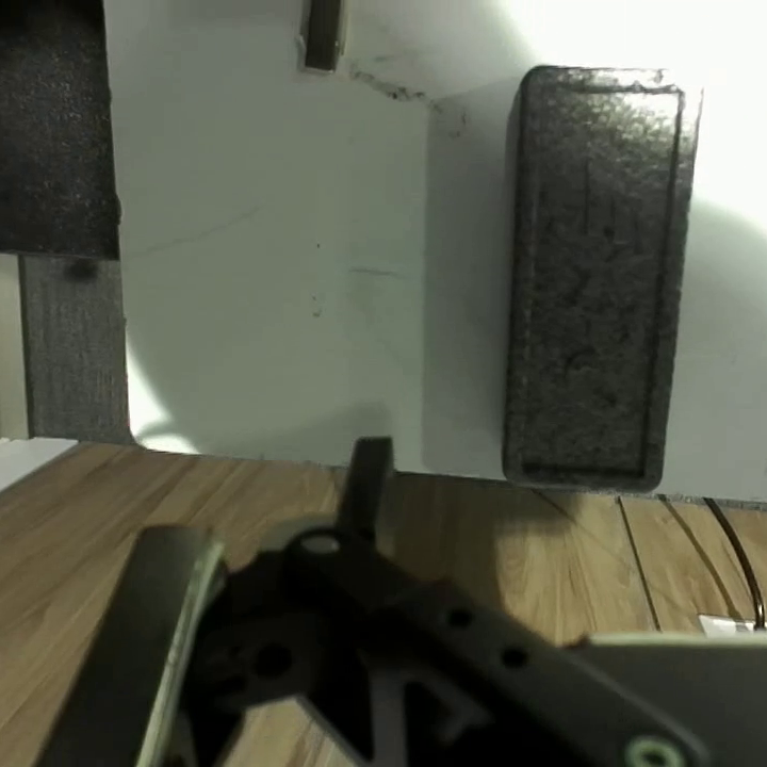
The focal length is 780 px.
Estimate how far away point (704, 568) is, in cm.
103.8
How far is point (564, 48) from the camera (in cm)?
23.9
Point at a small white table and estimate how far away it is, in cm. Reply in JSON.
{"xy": [246, 288], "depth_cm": 26.5}
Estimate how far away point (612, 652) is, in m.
0.096
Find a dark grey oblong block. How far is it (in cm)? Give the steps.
Pixel: (596, 278)
Edges: (590, 489), (607, 68)
Apparent span = sqrt((607 - 590)^2 + (489 - 68)^2) = 421 px
Real span: about 12.6 cm
Distance = focal length * real span / apparent span = 780 * 12.6 / 421 = 23.3 cm
